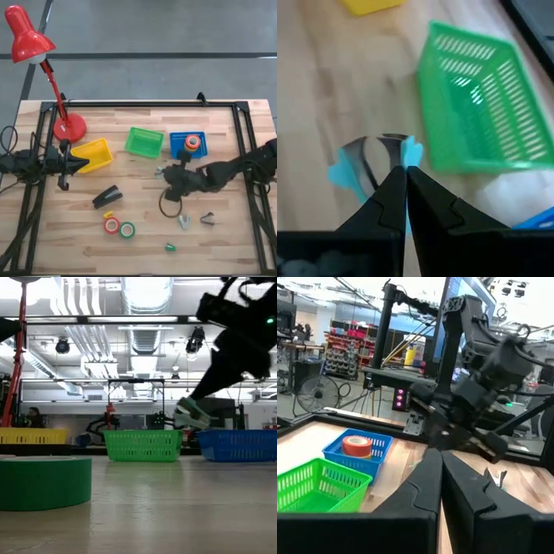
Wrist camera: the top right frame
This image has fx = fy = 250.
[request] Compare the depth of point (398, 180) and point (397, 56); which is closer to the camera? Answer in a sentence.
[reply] It's point (398, 180).
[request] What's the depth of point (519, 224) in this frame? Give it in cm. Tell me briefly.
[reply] Close to 25.9 cm.
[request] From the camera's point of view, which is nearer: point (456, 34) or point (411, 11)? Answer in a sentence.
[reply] Point (456, 34) is nearer.
